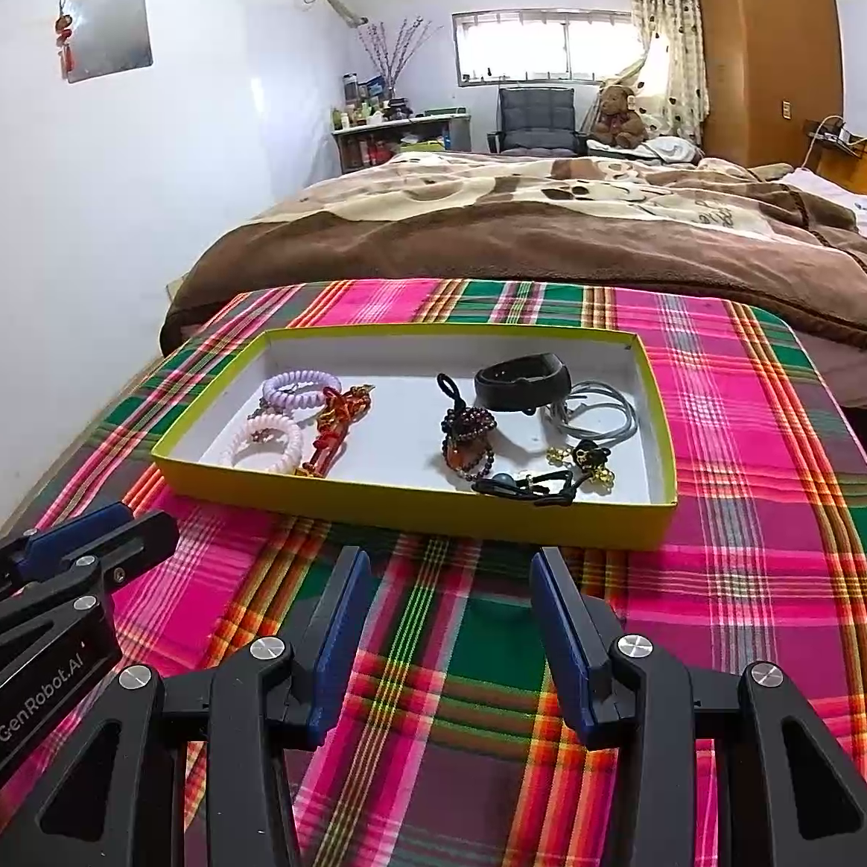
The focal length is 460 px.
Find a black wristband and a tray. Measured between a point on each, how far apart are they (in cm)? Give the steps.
Black wristband: at (526, 383), depth ≈ 23.8 cm
Tray: at (394, 451), depth ≈ 25.9 cm
Difference across the image ≈ 8.0 cm
Depth difference = 25.9 − 23.8 = 2.1 cm
Distance = √(difference across the image² + depth difference²) = √(8.0² + 2.1²) = 8.3 cm
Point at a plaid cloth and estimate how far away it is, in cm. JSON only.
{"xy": [451, 790], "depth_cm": 12.6}
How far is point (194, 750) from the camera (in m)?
0.14
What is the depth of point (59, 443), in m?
1.06
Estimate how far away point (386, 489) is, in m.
0.20
